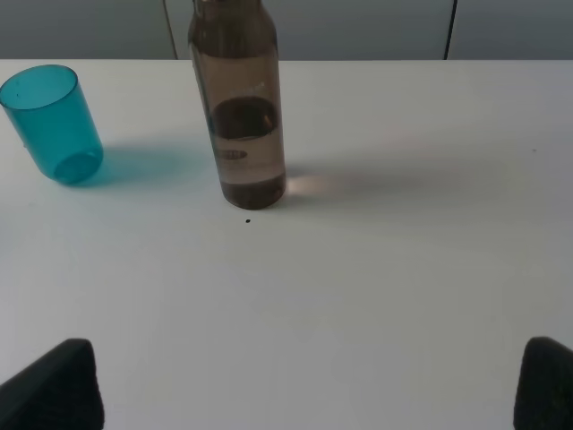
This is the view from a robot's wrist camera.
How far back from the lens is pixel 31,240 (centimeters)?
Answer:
It's roughly 49.6 centimeters from the lens.
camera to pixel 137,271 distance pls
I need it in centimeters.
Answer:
Close to 46.2 centimeters.
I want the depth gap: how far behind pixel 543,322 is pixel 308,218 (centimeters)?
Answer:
Estimated 8.5 centimeters.
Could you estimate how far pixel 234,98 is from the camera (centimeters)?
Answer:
40.8 centimeters from the camera.
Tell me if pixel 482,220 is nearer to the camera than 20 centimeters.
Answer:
nope
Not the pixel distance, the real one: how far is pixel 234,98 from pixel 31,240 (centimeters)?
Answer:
It's about 23.8 centimeters.
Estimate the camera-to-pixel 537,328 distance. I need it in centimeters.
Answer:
Close to 40.3 centimeters.
